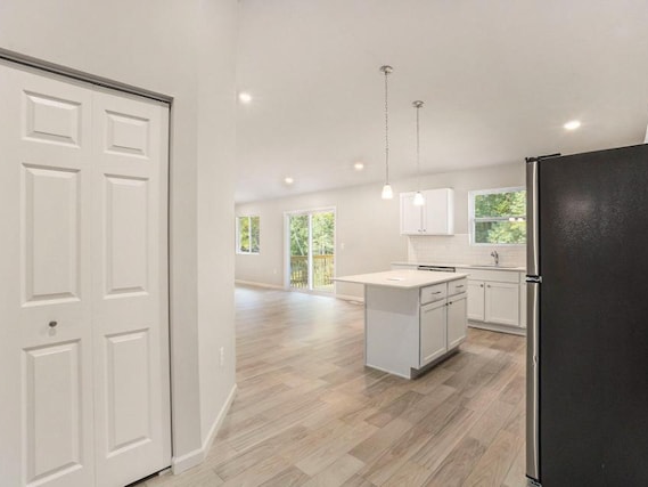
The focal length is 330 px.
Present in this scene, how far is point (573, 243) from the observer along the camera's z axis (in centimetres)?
149

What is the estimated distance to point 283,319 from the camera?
5.41 metres

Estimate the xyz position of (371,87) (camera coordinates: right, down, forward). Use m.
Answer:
(0.45, -1.49, 3.17)

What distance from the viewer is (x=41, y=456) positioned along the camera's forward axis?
1448 mm

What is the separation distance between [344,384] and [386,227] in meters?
4.36

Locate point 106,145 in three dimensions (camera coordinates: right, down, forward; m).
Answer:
(-1.06, -0.48, 1.59)

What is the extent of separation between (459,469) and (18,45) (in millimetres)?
2939

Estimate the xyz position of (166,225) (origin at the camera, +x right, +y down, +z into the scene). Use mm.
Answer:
(-845, -98, 1766)

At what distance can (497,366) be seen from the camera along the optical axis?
3.45 metres

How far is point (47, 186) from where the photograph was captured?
1.45 metres

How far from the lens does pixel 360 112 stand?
3.78m

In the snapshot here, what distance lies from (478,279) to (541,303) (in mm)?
3660

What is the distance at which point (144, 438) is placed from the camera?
1.72 metres

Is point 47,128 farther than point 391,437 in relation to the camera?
No

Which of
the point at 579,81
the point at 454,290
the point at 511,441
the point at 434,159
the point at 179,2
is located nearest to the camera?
the point at 179,2

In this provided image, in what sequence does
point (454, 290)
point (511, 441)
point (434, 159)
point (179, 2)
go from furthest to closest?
point (434, 159) > point (454, 290) > point (511, 441) > point (179, 2)

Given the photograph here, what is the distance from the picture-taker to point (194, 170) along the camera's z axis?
6.02ft

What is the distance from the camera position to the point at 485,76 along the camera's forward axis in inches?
116

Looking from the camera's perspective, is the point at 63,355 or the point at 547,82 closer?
the point at 63,355

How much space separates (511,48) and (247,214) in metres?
8.52

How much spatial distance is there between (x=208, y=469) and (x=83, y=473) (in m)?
0.60

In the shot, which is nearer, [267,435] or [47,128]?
[47,128]

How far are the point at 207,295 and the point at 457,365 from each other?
273cm
